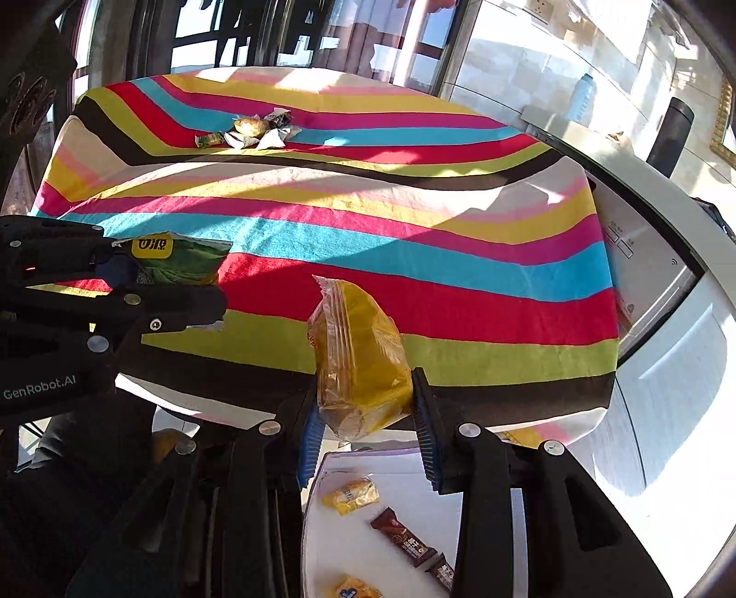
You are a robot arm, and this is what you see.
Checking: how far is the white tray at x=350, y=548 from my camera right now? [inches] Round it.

10 in

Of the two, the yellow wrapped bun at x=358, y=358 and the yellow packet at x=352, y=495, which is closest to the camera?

the yellow wrapped bun

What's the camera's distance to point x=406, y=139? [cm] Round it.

51 cm

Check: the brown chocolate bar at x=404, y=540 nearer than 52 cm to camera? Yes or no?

yes

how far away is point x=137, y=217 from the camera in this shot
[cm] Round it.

24 cm

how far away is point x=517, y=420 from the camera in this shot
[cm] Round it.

20 cm

